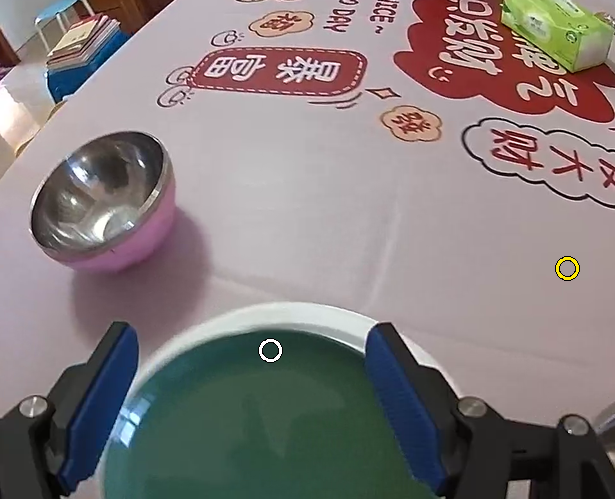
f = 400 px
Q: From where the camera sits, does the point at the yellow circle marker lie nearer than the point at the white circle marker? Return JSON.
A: {"answer": false}
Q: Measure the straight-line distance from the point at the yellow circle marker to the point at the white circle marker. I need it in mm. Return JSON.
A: {"answer_mm": 226}
